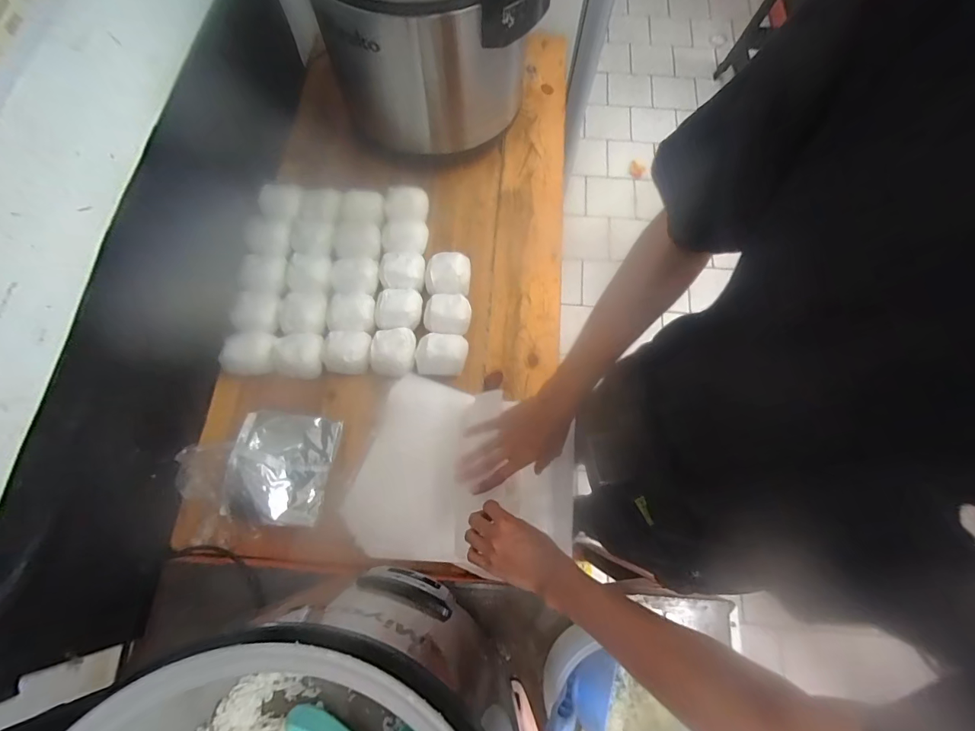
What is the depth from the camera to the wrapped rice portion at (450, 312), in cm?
74.9
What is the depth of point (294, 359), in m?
0.701
